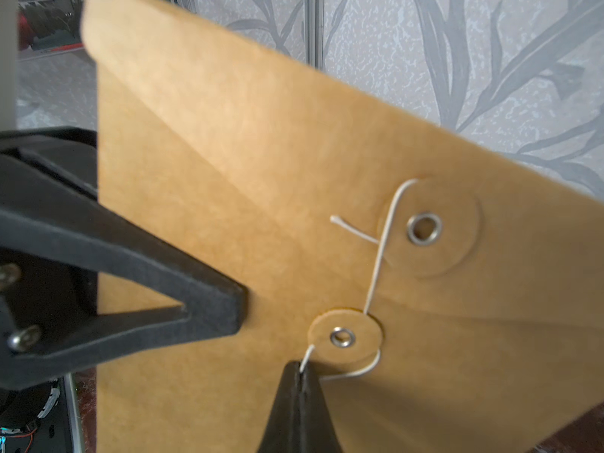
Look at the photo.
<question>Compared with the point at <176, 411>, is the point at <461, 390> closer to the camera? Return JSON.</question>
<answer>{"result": true}</answer>
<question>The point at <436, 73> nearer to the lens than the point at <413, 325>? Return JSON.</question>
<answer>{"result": false}</answer>
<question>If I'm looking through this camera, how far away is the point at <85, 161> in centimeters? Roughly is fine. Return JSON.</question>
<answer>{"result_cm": 8}</answer>
